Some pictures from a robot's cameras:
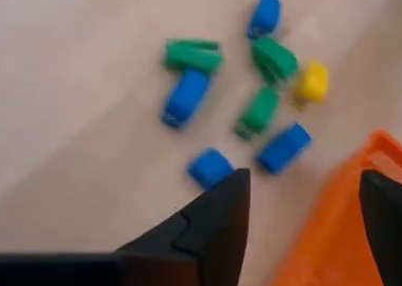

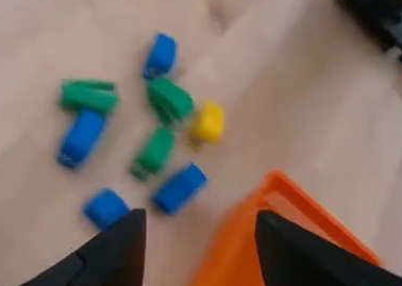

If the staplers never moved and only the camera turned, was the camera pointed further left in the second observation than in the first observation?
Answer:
No
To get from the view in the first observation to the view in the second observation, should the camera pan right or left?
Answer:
Right
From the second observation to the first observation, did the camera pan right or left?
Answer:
Left
